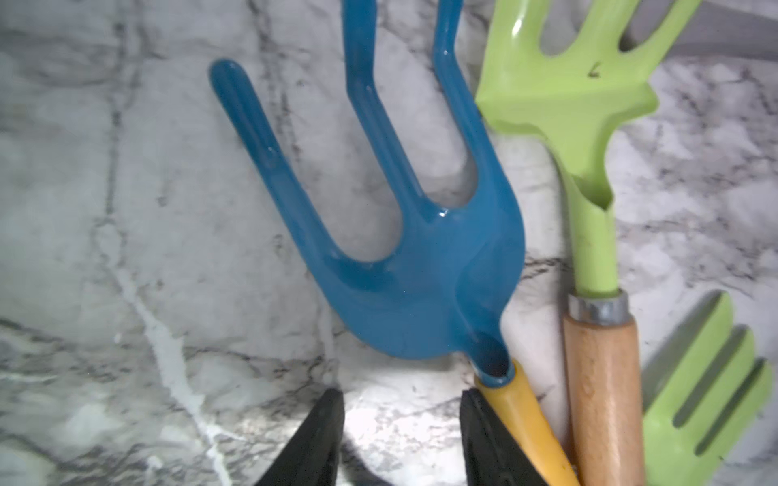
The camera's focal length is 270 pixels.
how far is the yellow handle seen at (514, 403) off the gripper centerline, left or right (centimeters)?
Right: 4 cm.
